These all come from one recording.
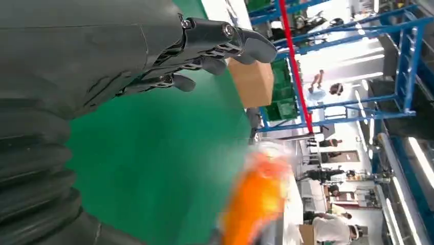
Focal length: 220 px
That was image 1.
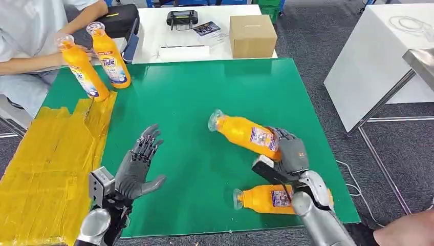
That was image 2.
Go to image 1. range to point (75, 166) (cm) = 28.8
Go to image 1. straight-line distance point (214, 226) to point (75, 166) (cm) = 40.3
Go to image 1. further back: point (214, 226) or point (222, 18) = point (222, 18)
